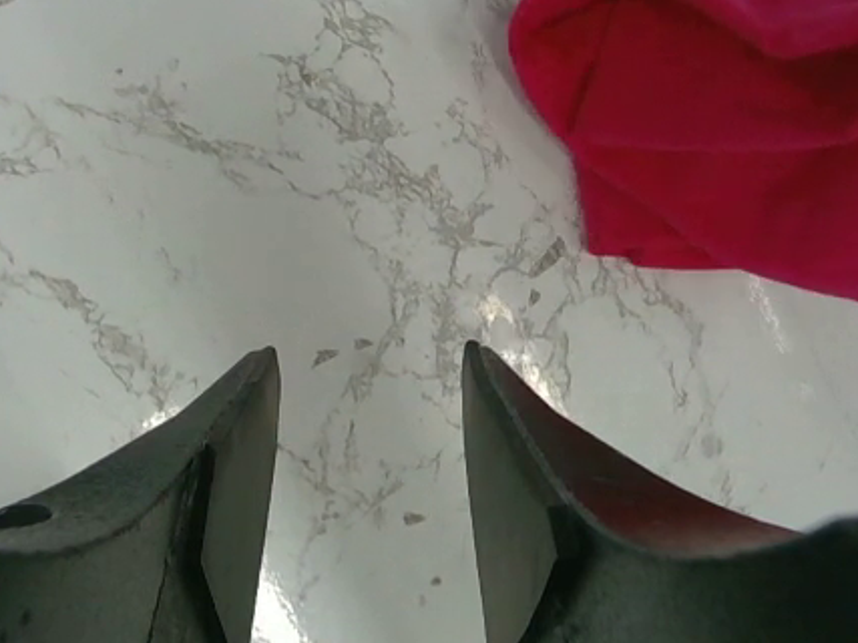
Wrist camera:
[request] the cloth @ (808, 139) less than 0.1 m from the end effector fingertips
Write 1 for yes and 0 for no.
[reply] 0
